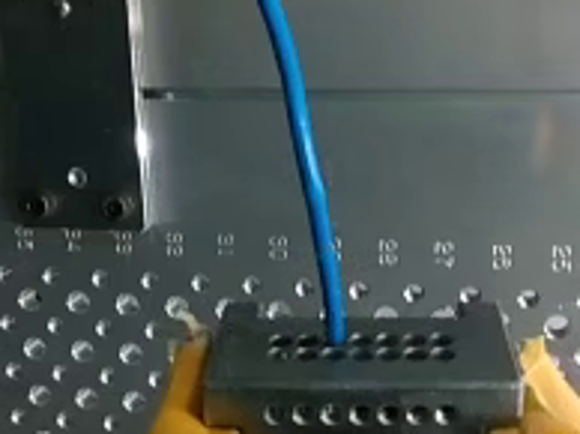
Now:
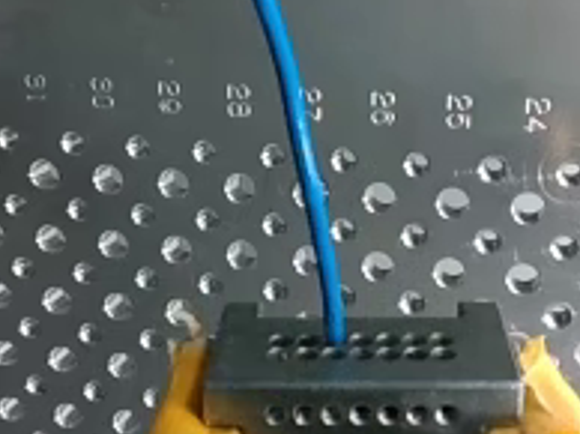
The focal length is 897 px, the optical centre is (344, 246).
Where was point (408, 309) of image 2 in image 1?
hidden
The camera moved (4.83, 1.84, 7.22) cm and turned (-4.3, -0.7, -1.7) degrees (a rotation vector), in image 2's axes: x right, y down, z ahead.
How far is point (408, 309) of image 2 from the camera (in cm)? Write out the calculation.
Match in image 1: hidden, so can't triangulate
Depth by eye ~ 25.6 cm
